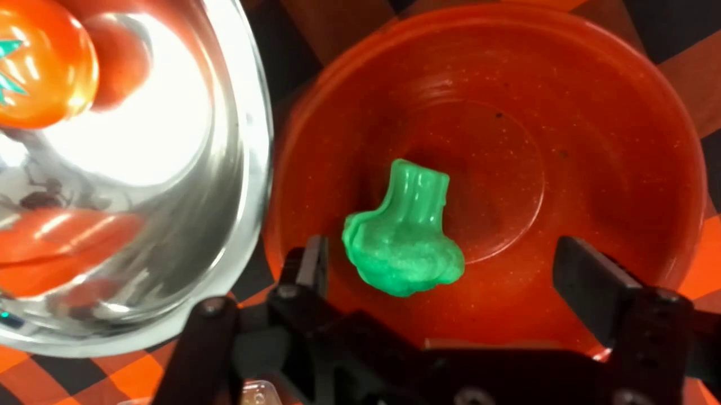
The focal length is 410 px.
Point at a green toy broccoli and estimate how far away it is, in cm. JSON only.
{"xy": [405, 241], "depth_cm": 17.5}
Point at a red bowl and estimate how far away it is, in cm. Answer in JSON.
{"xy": [613, 113], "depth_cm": 15.2}
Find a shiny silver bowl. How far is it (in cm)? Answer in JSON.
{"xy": [248, 140], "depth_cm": 13.3}
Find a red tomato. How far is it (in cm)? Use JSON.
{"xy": [45, 68], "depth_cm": 17.2}
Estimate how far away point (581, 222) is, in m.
0.19
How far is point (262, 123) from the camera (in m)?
0.13
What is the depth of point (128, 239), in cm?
21.4
